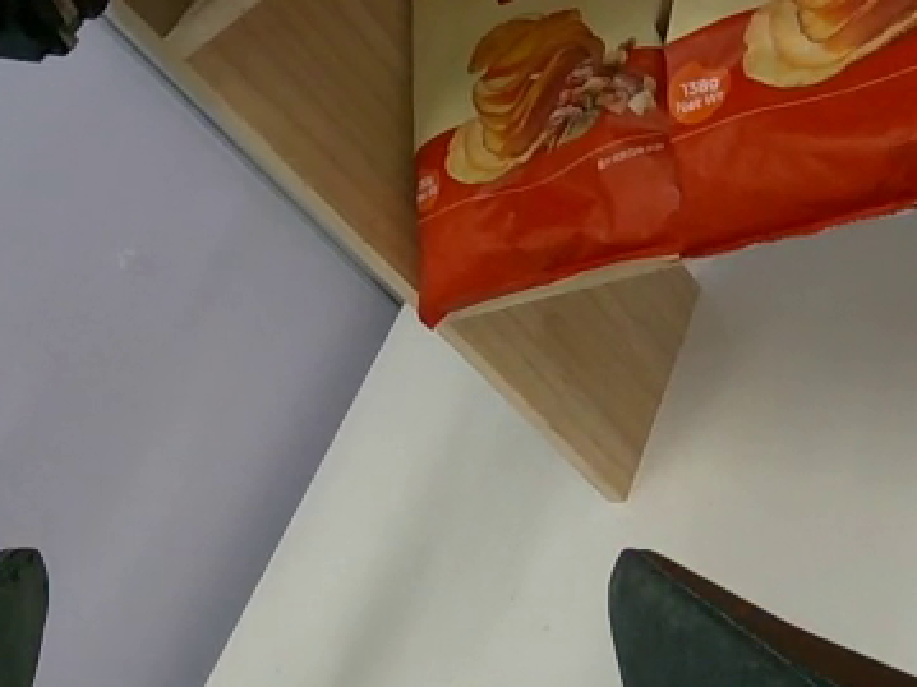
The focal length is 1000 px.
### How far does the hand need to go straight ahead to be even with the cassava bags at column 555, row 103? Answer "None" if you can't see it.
Approximately 37.0cm.

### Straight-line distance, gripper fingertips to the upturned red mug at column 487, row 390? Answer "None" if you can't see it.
None

